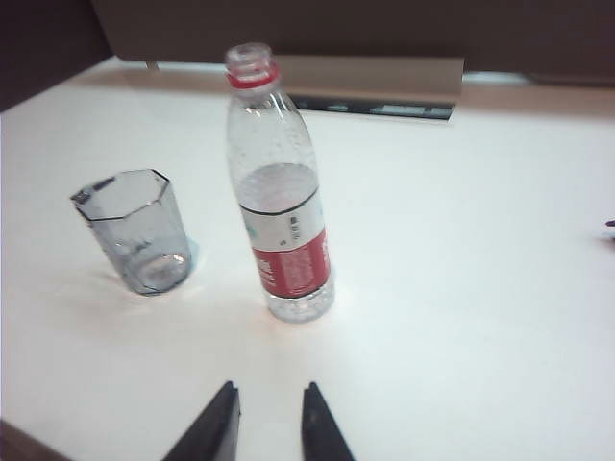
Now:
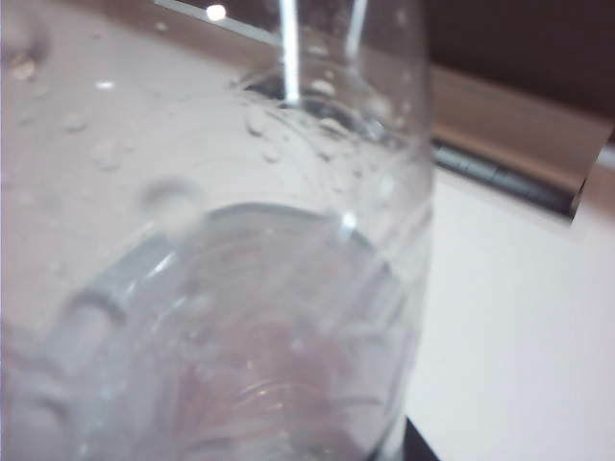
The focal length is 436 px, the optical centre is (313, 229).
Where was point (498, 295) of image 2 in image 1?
[402, 165]
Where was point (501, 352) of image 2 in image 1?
[403, 187]
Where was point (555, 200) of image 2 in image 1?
[438, 110]
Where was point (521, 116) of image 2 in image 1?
[409, 68]
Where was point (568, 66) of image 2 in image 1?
[426, 29]
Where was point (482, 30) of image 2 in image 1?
[370, 23]
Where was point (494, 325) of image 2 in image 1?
[400, 177]
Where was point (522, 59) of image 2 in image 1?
[399, 33]
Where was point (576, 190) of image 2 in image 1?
[452, 105]
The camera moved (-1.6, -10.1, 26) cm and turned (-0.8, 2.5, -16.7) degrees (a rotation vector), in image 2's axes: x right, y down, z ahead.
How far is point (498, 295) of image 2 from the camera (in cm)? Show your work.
Same point in image 1: (402, 165)
Lens distortion: small
Without the rotation = (402, 165) rotated by (0.8, -2.5, 16.7) degrees = (398, 185)
Disparity in y = 185 - 295 = -110 px
Pixels from centre = 185 - 229 = -44 px
Depth = (focal length × move down - pixels from centre × move ahead) / disparity = (436 × (-10.1) - (-44) × 26) / (-110) = (-4403.6 - (-1144)) / (-110) = -3259.6 / (-110) = 29.6 cm
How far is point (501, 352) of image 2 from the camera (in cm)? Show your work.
Same point in image 1: (403, 187)
Lens distortion: small
Without the rotation = (403, 187) rotated by (0.8, -2.5, 16.7) degrees = (393, 206)
Disparity in y = 206 - 352 = -146 px
Pixels from centre = 206 - 229 = -23 px
Depth = (focal length × move down - pixels from centre × move ahead) / disparity = (436 × (-10.1) - (-23) × 26) / (-146) = (-4403.6 - (-598)) / (-146) = -3805.6 / (-146) = 26.1 cm
